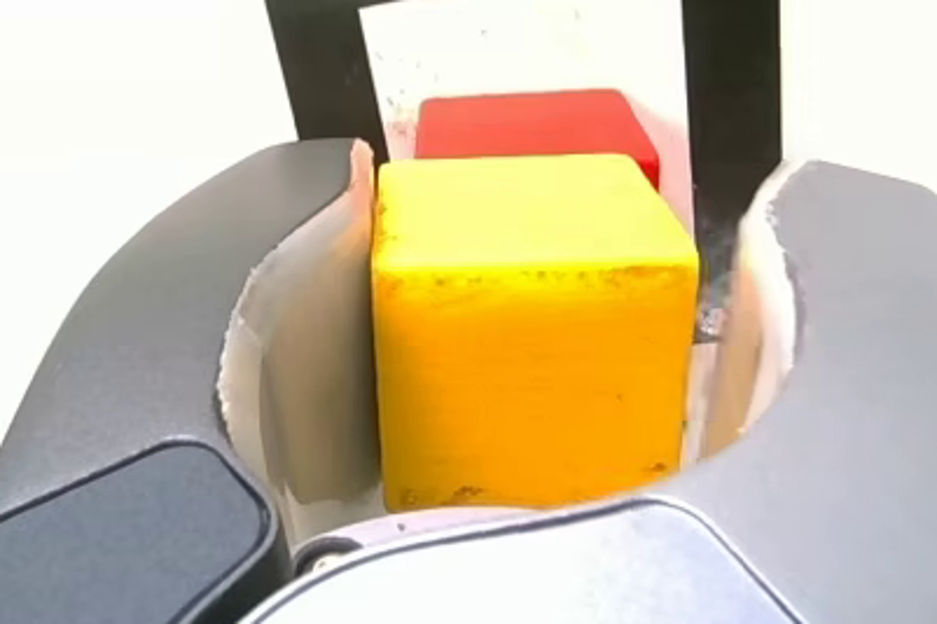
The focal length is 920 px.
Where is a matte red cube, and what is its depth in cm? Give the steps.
Pixel: (564, 122)
Edges: (419, 111), (651, 141)
Span in pixels = √((651 − 419)² + (141 − 111)²) = 234 px
Actual span ≈ 4.6 cm
Depth = focal length × actual span / span in pixels = 920 × 4.6 / 234 = 18.1 cm
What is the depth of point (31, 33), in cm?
18.8
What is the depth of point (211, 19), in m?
0.184
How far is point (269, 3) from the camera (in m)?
0.181
